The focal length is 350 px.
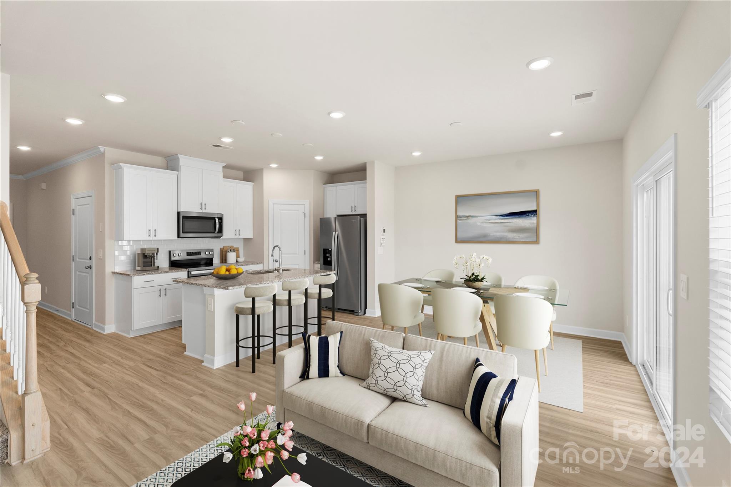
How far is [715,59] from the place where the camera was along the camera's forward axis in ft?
5.08

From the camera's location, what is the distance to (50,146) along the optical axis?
4.82m

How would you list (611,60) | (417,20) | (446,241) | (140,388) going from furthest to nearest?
1. (446,241)
2. (140,388)
3. (611,60)
4. (417,20)

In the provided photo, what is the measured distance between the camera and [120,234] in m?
5.02

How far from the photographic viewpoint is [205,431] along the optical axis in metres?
2.57

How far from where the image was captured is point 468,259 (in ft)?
17.9

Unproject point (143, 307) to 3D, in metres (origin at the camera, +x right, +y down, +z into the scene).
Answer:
(-3.10, 0.89, 4.94)

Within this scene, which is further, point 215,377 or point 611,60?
point 215,377

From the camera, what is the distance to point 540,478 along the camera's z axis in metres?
2.08

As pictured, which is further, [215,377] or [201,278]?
[201,278]

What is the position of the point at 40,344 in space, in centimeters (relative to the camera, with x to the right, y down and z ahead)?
(-412, 128, 448)

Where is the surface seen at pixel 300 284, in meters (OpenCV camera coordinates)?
(-0.74, 0.46, 4.00)

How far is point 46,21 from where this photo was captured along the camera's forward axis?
6.63ft

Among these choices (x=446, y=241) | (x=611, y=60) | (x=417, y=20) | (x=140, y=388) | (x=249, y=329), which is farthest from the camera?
(x=446, y=241)

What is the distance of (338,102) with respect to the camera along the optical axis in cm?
328

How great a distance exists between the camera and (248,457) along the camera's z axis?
1467 mm

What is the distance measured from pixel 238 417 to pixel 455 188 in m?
4.51

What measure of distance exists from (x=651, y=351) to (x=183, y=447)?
3.98 m

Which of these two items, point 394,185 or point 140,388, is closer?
point 140,388

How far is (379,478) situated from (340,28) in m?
2.70

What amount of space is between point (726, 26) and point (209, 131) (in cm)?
430

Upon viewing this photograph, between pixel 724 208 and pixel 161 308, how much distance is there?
5.90m

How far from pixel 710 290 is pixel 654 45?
5.56 feet
